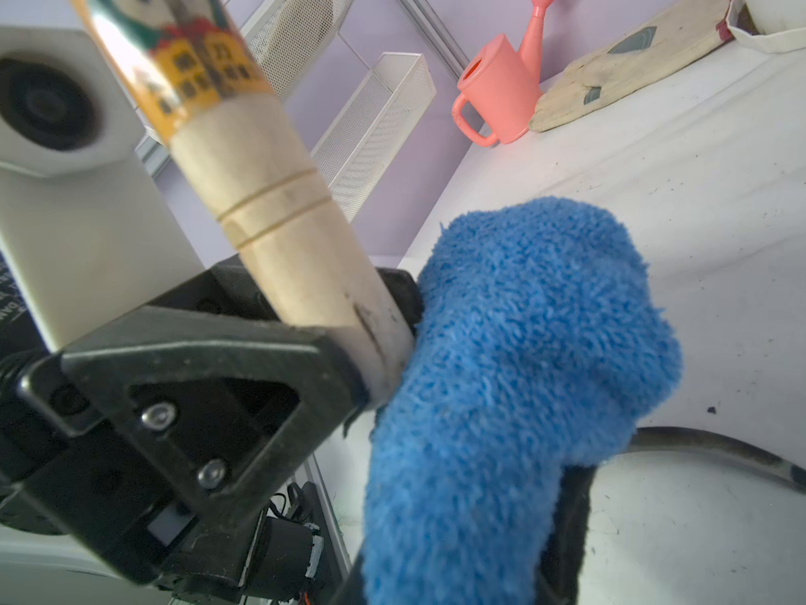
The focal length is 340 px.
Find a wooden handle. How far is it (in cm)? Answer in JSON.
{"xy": [191, 74], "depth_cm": 5.5}
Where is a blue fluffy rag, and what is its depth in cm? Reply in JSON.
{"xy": [547, 356], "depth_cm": 5.8}
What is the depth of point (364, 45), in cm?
62.6
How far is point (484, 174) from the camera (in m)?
0.59
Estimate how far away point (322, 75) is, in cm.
58.8
